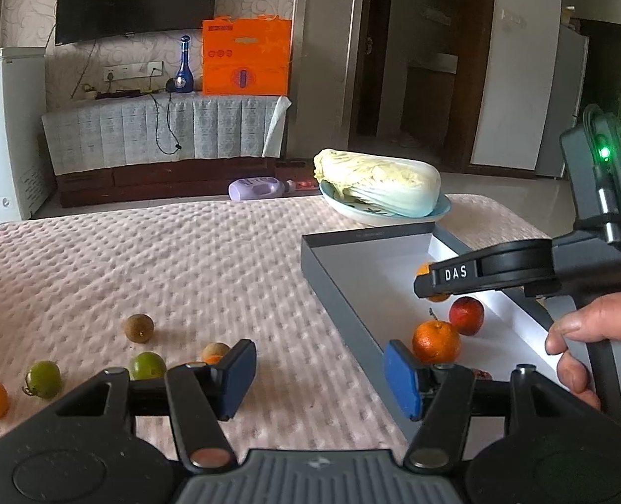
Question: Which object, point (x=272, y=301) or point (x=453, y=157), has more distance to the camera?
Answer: point (x=453, y=157)

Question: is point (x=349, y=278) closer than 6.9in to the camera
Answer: Nope.

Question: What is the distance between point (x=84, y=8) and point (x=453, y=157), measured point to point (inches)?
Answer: 108

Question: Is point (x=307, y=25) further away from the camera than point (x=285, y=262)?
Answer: Yep.

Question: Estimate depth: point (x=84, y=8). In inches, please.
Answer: 54

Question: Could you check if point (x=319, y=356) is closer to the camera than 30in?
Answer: Yep.

